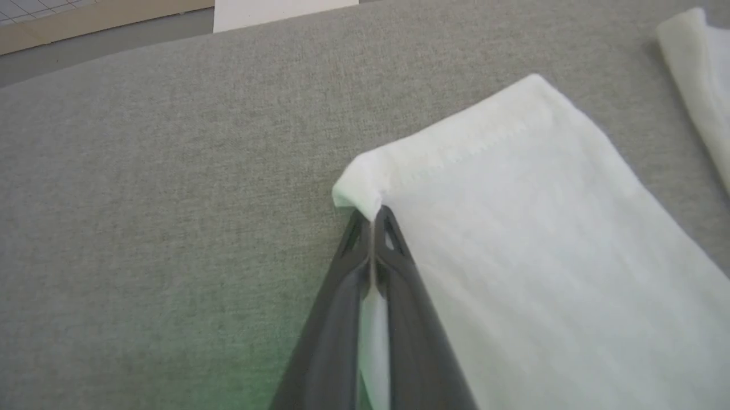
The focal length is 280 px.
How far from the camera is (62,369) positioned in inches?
4.01

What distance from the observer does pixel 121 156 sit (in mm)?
125

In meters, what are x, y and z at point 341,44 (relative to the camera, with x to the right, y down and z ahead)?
(-0.010, -0.072, 0.133)

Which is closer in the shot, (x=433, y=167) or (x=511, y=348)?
(x=511, y=348)

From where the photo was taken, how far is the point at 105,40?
24.34 inches

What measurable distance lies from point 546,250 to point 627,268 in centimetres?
2.9

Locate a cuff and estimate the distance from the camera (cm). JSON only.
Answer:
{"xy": [450, 154], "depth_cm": 11.3}

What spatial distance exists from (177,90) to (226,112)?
32mm

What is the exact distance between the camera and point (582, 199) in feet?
0.35

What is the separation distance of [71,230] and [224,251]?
75 millimetres

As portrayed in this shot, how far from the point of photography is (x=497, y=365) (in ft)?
0.29

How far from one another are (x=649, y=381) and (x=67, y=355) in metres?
0.21

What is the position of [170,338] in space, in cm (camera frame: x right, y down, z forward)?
(-7.1, 5.3, 10.1)

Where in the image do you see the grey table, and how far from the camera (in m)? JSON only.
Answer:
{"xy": [143, 200], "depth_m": 0.117}

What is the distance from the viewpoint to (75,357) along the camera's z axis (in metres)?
0.10

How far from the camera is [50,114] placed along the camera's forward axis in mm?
138

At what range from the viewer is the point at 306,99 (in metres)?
0.12

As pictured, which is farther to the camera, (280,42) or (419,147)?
(280,42)
